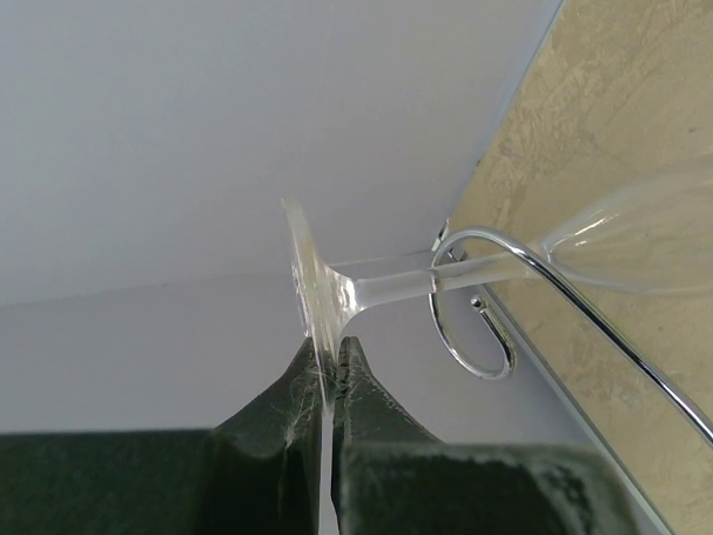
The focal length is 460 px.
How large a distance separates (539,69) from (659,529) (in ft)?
1.628

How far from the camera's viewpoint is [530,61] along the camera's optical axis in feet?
1.666

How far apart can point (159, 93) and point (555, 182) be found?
0.408 m

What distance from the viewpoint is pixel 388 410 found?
0.281 feet

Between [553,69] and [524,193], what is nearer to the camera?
[553,69]

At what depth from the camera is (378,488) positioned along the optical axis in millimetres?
30

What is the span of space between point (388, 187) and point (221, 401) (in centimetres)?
32.2

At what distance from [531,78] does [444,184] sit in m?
0.169

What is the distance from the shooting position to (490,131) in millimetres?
573

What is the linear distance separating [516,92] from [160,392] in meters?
0.511

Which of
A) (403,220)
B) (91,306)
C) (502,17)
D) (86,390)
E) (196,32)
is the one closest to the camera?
(196,32)

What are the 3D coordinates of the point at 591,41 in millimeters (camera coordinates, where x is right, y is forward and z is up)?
(230, 441, 220)

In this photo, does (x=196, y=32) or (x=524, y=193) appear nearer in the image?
(x=196, y=32)

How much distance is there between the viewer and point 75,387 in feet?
1.436

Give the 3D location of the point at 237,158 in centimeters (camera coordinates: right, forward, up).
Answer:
(-12.2, 47.1, 11.2)

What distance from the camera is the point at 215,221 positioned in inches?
20.34

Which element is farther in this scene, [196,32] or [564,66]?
[564,66]

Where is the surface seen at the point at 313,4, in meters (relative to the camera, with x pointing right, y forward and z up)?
(-0.037, 0.390, 0.225)

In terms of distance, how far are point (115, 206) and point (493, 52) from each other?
0.429m

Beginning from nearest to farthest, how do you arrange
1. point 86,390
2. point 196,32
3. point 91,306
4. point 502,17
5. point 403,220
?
1. point 196,32
2. point 86,390
3. point 502,17
4. point 91,306
5. point 403,220

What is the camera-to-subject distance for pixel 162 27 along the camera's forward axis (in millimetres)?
358

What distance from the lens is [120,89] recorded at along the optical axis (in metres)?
0.379

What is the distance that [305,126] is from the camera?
1.561 feet
